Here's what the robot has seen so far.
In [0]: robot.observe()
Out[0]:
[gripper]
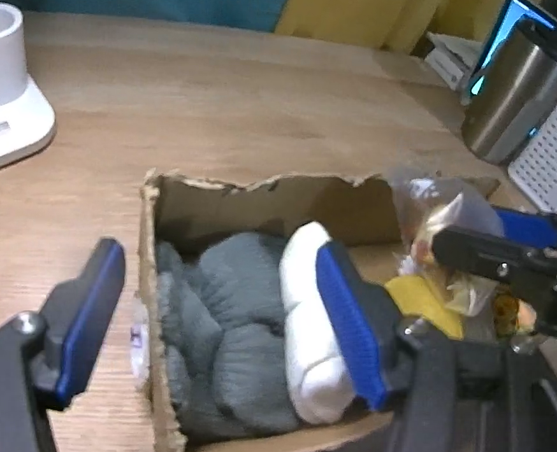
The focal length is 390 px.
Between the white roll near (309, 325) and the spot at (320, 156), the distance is 19.4 centimeters.
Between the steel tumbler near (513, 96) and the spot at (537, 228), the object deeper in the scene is the steel tumbler near (513, 96).
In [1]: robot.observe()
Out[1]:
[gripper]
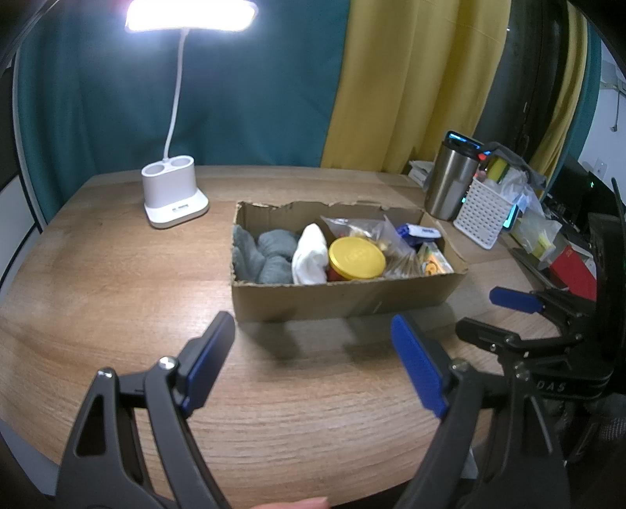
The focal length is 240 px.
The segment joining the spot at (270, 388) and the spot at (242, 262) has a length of 11.7 centimeters.
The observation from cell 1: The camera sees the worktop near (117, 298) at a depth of 21.1 centimeters.
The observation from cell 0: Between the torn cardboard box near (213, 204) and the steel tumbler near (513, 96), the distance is 35.4 centimeters.
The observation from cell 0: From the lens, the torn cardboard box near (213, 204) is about 18.8 centimeters away.
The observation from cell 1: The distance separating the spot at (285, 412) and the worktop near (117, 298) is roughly 22.6 centimeters.
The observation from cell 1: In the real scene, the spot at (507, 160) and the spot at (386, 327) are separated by 38.4 centimeters, point to point.
